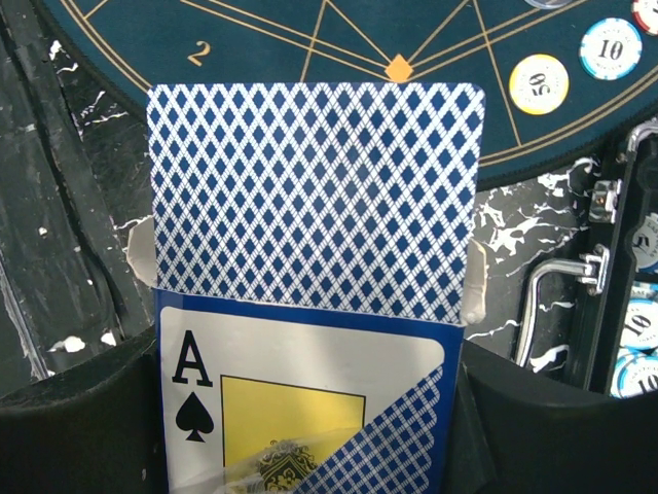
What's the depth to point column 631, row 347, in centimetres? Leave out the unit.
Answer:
32.7
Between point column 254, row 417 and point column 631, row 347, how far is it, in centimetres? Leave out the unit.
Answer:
33.1
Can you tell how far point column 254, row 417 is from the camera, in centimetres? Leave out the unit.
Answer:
9.2
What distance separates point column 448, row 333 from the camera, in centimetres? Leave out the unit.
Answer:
8.1
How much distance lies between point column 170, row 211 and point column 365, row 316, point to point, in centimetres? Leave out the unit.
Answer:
4.3
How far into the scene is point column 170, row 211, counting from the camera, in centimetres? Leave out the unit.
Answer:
8.7
